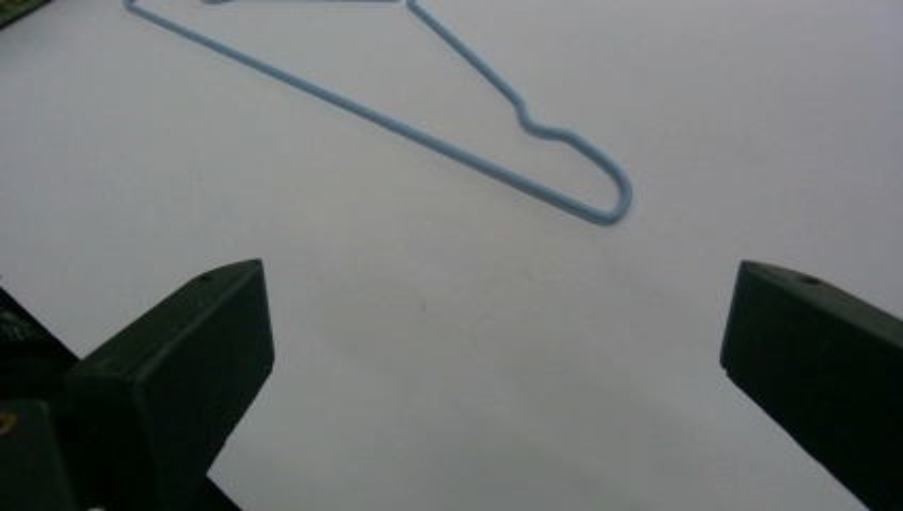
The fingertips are 8.0 centimetres off the tabletop.
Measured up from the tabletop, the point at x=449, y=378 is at 0.0 centimetres.
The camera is 18.1 centimetres above the tabletop.
